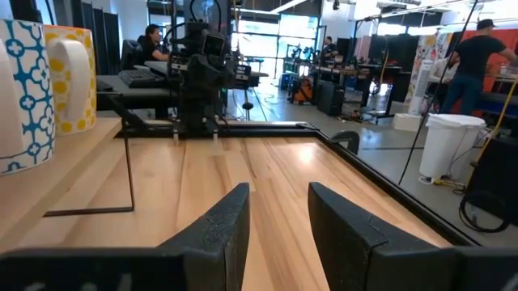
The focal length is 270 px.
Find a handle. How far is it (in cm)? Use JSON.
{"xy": [67, 49], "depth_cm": 23.1}
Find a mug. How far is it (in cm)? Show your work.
Pixel: (27, 132)
Endpoints: (27, 22), (27, 168)
Size in the image = 168 − 22 = 146 px
Physical size ≈ 10.6 cm
Depth = focal length × physical size ÷ size in the image = 270 × 10.6 ÷ 146 = 19.6 cm
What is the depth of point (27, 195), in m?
0.170
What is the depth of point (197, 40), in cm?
58.9
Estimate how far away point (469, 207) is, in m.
2.181
